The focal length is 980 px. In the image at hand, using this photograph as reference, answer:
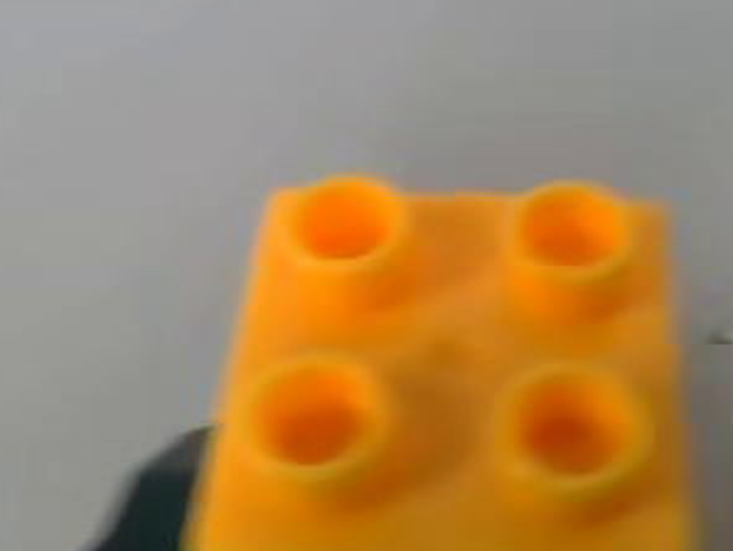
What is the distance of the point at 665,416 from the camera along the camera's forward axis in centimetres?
6.6

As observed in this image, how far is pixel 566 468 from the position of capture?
0.215 feet

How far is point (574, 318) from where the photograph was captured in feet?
0.230

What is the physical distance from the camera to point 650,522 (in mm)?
61

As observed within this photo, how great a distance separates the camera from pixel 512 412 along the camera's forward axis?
6.4 centimetres

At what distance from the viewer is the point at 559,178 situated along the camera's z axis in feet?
0.396

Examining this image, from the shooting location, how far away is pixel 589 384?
0.213ft

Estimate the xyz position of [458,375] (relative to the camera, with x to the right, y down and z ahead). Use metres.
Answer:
(0.007, 0.007, 0.069)

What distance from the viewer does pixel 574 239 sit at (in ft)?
0.241

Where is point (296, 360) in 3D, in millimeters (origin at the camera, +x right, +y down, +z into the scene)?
(-5, 6, 67)

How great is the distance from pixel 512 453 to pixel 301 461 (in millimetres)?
15

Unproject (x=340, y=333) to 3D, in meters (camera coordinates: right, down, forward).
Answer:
(-0.002, 0.004, 0.072)

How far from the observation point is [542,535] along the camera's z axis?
6.0cm
